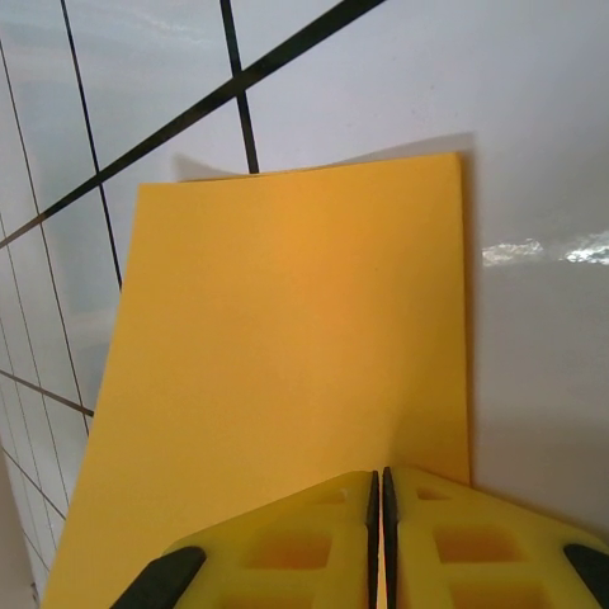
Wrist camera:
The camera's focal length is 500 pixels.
Q: Relative to the hand, does the thin orange-yellow paper sheet seen at 287,355 fall on the left or right?
A: left
Q: In the wrist cam, what up/down offset separates the end effector's pointing axis from the thin orange-yellow paper sheet seen at 287,355? Answer in millimeters.
A: 16 mm up
Q: What distance along the pointing axis separates the jaws from the thin orange-yellow paper sheet seen at 287,355? Answer in millimeters.
A: roughly 23 mm
